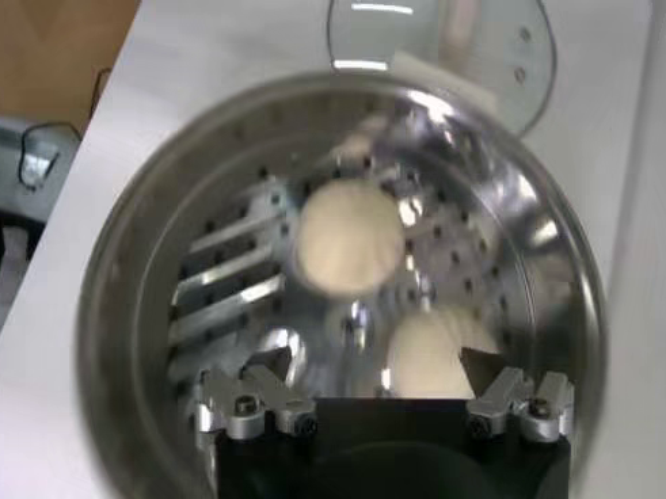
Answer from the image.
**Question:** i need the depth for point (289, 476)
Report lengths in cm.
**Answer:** 12.6 cm

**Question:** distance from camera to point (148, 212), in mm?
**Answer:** 267 mm

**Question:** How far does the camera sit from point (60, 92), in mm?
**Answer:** 1196 mm

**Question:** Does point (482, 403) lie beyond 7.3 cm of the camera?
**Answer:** yes

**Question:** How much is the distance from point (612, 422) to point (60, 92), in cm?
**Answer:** 139.0 cm

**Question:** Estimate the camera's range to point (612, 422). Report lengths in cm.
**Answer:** 46.6 cm

